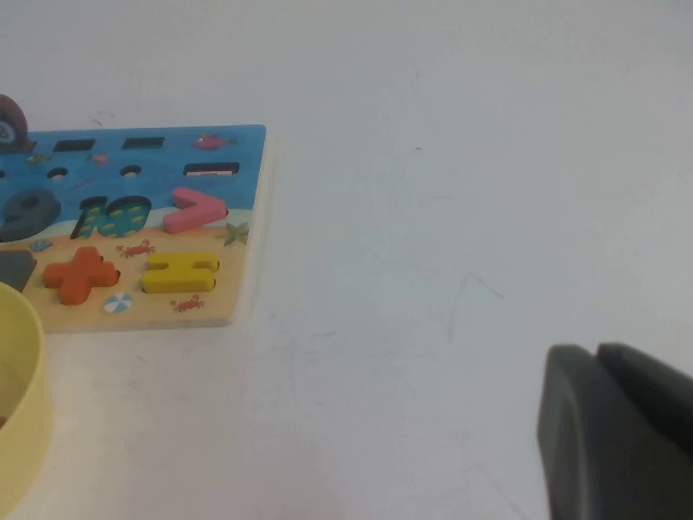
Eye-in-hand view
The yellow bowl at pixel (17, 411) has a depth from the camera of 8.6 inches.
Of the point at (679, 472) and the board at pixel (239, 151), the more remote from the camera is the board at pixel (239, 151).
The z-distance from the camera to the point at (434, 20) is 22.6 inches.
In this image, the depth of the point at (278, 501) is roughly 9.5 inches.
The z-distance from the camera to the point at (378, 321) is 12.1 inches.
Out of the point at (157, 174) and the point at (364, 390), closest to the camera is the point at (364, 390).
